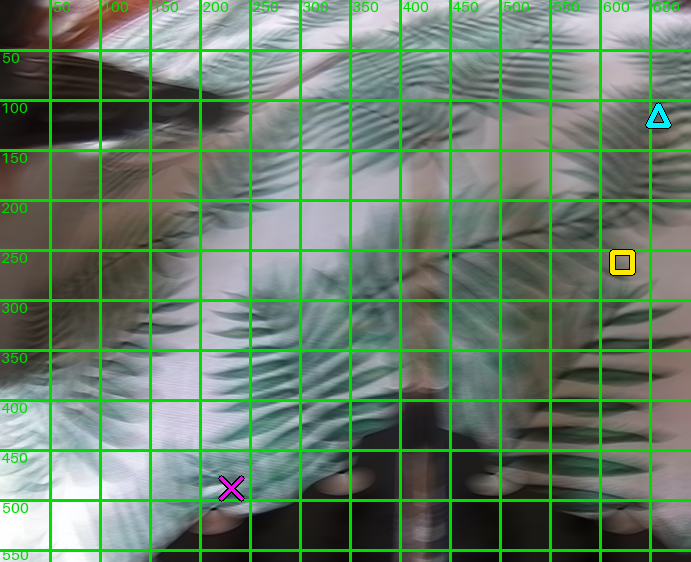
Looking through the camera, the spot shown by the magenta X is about 140mm away.
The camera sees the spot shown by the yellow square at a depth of 136mm.
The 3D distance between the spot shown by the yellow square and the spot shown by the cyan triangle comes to 109mm.
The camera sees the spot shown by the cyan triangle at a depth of 166mm.
